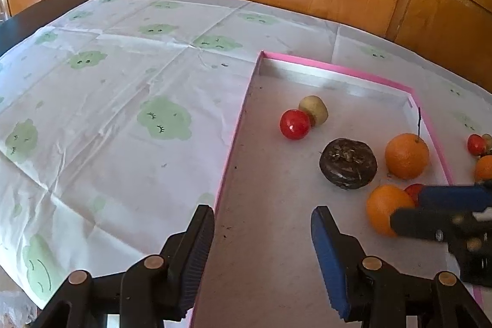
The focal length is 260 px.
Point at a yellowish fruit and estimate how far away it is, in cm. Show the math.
Location: (314, 110)
Opposite edges: (304, 97), (324, 121)
Size in pixels = sqrt((324 - 304)^2 + (121 - 97)^2) = 31 px
True size ≈ 2.8 cm
Depth = focal length * true size / size in pixels = 260 * 2.8 / 31 = 23.5 cm
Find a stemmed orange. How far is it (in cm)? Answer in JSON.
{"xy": [406, 155], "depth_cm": 19.9}
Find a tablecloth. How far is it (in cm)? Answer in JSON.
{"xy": [100, 109], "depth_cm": 23.0}
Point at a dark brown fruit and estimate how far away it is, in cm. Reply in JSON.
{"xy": [347, 163], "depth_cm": 18.8}
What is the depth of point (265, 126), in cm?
23.4
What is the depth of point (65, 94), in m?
0.239
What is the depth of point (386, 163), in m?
0.216
